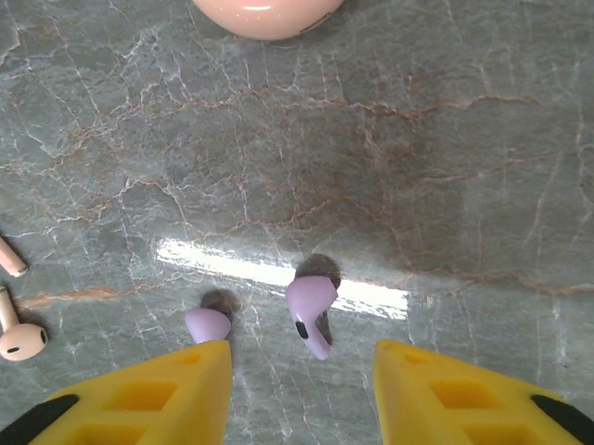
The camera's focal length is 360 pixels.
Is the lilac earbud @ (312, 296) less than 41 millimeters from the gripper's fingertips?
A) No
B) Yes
B) Yes
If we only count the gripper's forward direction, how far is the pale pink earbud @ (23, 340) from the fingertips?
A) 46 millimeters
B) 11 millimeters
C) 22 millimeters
A) 46 millimeters
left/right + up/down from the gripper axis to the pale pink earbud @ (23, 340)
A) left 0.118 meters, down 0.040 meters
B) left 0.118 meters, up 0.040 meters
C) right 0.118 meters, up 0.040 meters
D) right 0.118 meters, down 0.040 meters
A) left 0.118 meters, down 0.040 meters
